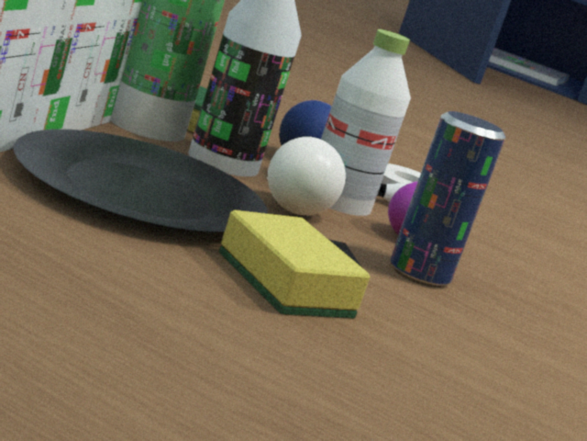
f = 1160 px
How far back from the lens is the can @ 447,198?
35.5 inches

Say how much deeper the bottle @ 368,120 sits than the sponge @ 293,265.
10.0 inches

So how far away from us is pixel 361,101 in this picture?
40.2 inches

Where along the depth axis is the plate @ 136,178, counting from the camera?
37.2 inches

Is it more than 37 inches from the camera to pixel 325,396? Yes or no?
No

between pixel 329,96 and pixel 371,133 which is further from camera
Pixel 329,96

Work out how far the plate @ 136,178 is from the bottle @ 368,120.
8.5 inches

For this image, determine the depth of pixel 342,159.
40.8 inches

